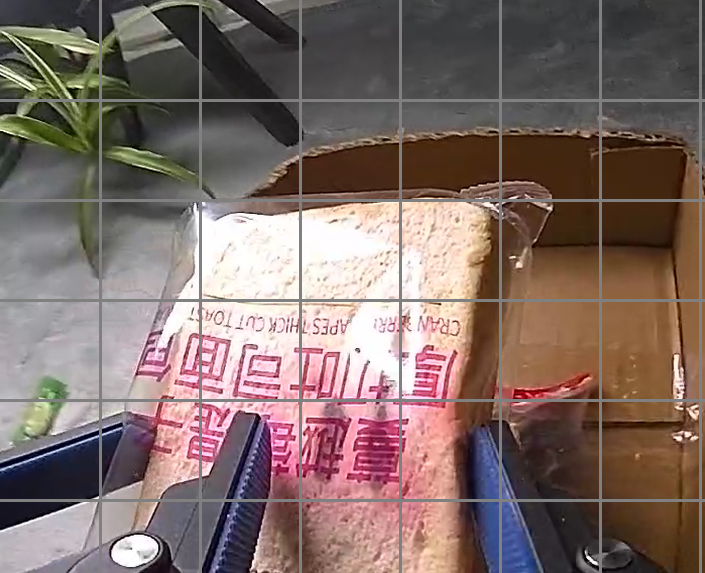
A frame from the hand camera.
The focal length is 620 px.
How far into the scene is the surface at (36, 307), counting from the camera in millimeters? The surface at (36, 307) appears at a camera distance of 351 mm.
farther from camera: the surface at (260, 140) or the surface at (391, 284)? Out of the surface at (260, 140) and the surface at (391, 284), the one further from the camera is the surface at (260, 140).
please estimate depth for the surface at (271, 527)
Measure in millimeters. The estimated depth of the surface at (271, 527) from the camera is 116 mm.
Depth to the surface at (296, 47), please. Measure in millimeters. From where the picture was taken, the surface at (296, 47) is about 391 mm away.
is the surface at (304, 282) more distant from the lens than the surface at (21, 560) No
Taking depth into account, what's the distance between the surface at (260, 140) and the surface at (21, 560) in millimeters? The vector from the surface at (260, 140) to the surface at (21, 560) has a length of 269 mm.
